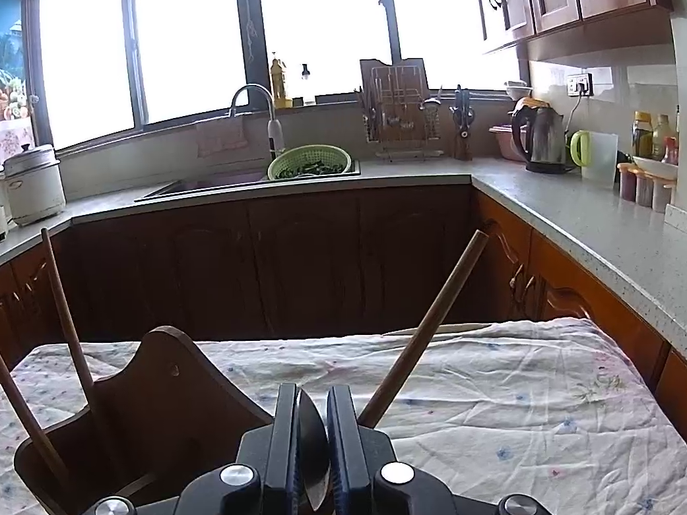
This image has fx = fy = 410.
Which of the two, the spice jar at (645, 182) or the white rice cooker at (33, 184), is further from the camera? The white rice cooker is farther.
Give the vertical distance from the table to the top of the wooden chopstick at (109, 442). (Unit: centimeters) It reaches 19.2 centimetres.
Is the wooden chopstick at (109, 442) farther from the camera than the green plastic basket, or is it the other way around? I think the green plastic basket.
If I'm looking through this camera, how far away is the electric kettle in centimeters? The electric kettle sits about 109.6 centimetres away.
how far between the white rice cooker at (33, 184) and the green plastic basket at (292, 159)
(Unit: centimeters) Close to 106.9 centimetres.
